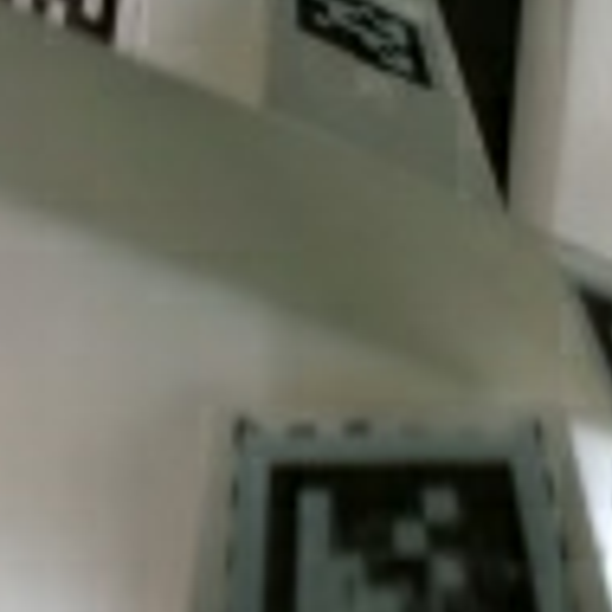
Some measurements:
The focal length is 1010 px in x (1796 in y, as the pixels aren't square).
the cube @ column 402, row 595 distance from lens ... 7.0 centimetres
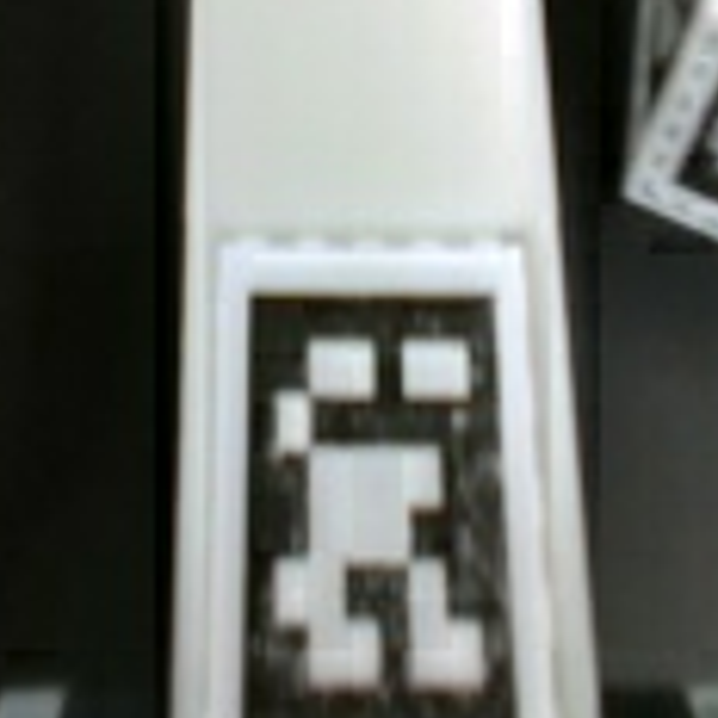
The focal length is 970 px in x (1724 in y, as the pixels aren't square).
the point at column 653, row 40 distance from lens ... 15.2 centimetres
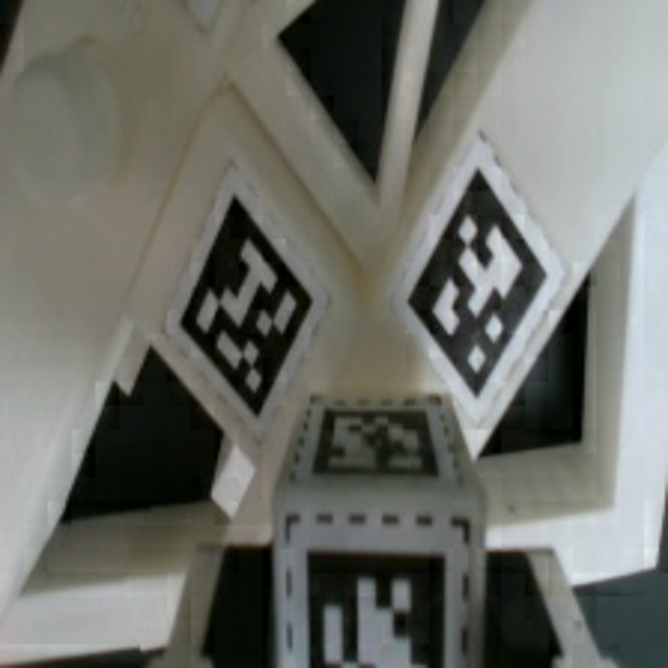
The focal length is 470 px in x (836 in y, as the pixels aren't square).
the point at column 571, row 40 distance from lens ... 9.0 centimetres
